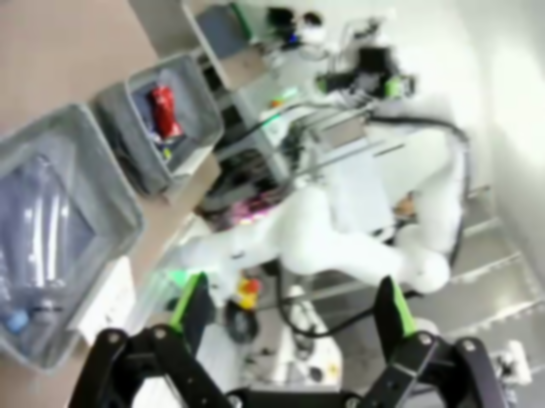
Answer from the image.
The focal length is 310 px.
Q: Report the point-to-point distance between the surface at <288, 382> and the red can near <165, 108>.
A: Best guess: 0.856 m.
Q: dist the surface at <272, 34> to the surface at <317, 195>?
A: Approximately 1.465 m.
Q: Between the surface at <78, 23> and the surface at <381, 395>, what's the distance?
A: ~0.747 m
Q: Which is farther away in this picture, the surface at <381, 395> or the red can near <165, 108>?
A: That's the red can near <165, 108>.
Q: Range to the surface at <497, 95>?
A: The camera is 2.385 m from the surface at <497, 95>.
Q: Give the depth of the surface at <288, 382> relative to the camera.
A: I'd estimate 0.870 m.
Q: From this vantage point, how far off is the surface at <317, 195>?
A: 0.733 m.
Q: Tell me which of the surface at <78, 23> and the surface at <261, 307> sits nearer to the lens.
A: It looks like the surface at <78, 23> is nearer.
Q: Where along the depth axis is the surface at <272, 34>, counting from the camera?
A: It's 1.732 m away.
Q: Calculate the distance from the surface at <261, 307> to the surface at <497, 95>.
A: About 3.063 m apart.
